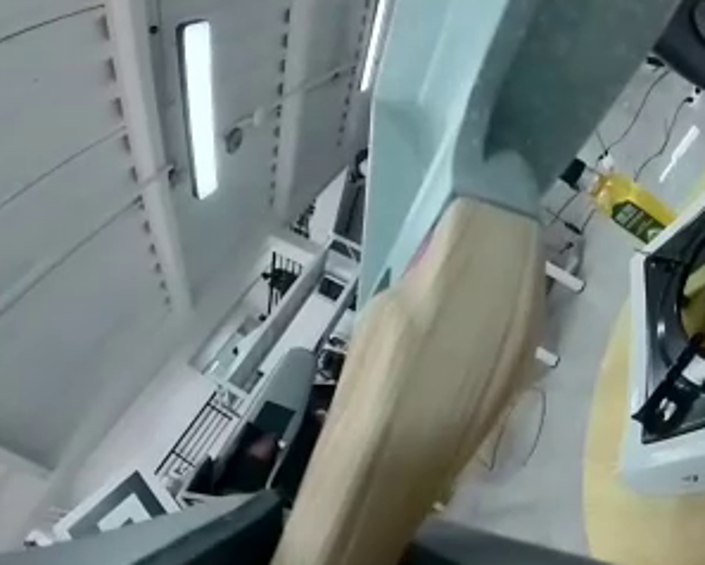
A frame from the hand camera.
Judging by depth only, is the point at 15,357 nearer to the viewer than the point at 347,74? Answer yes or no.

Yes

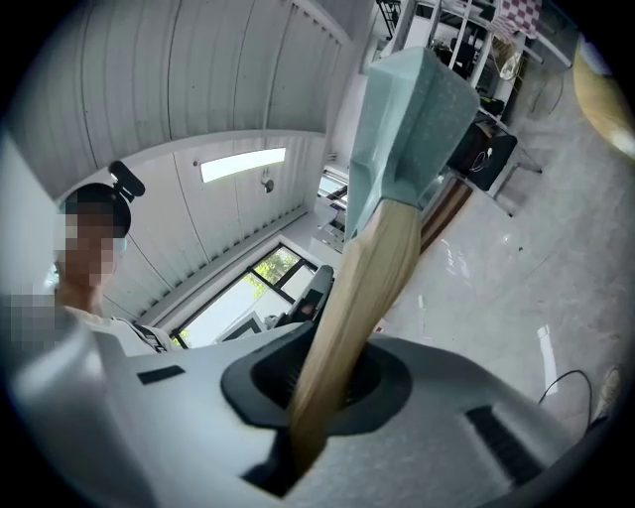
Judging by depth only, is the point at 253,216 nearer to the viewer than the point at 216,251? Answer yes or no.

No

